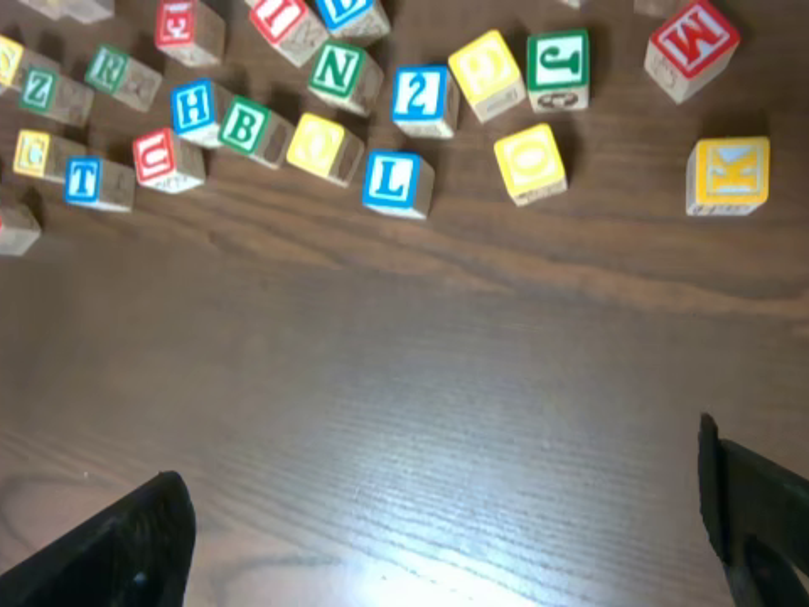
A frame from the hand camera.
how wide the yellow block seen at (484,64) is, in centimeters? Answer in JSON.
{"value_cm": 2.9}

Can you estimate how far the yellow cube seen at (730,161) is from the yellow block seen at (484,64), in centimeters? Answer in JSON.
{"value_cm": 12.9}

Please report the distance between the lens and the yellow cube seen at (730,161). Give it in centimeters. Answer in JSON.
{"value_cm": 24.9}

